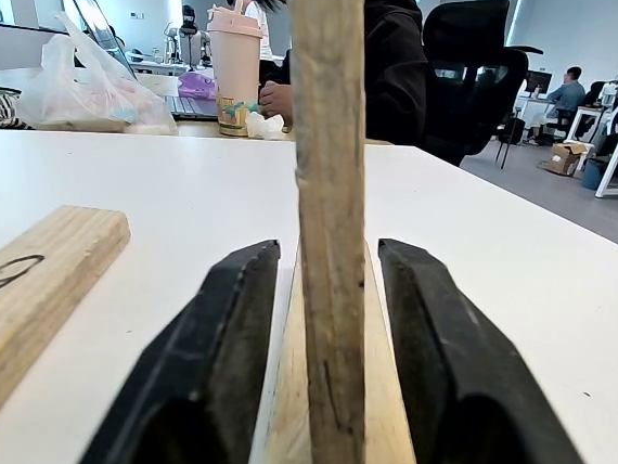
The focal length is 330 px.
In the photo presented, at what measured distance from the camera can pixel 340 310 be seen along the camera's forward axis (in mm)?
61

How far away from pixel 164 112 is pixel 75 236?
449 mm

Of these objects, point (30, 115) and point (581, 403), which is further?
point (30, 115)

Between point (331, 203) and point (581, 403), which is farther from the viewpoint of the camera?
point (581, 403)

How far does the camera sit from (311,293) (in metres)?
0.060

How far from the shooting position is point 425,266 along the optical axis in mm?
73

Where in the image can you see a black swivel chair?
[473,65]

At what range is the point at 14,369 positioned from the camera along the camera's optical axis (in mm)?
122

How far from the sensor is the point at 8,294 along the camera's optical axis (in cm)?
13.9

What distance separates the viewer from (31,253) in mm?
167

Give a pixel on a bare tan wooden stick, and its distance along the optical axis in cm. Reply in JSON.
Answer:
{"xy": [326, 130], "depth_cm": 5.8}

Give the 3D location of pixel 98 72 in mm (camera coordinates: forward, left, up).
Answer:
(489, 302, 229)

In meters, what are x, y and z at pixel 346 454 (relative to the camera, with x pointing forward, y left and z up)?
(0.065, -0.008, -0.045)

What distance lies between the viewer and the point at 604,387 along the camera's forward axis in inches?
5.59

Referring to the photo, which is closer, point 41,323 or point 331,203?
point 331,203

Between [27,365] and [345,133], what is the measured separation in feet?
0.491

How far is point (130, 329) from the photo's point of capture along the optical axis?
0.154 meters

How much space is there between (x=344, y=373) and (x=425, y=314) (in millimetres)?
19

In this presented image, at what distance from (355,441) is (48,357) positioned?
5.31 inches
